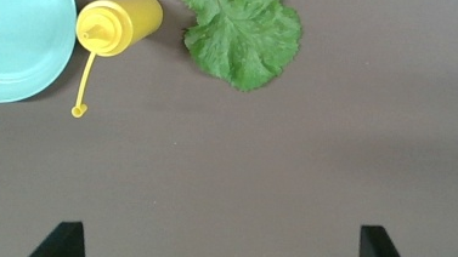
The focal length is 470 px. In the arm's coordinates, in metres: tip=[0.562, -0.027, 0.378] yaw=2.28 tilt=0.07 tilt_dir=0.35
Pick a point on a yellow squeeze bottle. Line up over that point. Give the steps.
Yellow squeeze bottle: pixel (112, 23)
Spot straight below the gripper: (252, 58)
Error right in the picture ≈ -0.110 m
Error up in the picture ≈ 0.053 m
Picture right, in the arm's axes = (cos(yaw), sin(yaw)) = (cos(2.28), sin(2.28)) = (-0.651, 0.759)
Picture up, in the arm's axes = (-sin(yaw), cos(yaw)) = (-0.759, -0.651)
Move = error right × picture right + error up × picture up = -0.110 × (-0.651, 0.759) + 0.053 × (-0.759, -0.651) = (0.031, -0.118) m
Target = tip + move = (0.562, -0.027) + (0.031, -0.118) = (0.593, -0.145) m
Length of the move = √(0.031² + (-0.118)²) = 0.122 m
Lined up before the move (within 0.02 m)? 0.122 ≥ 0.02, so no
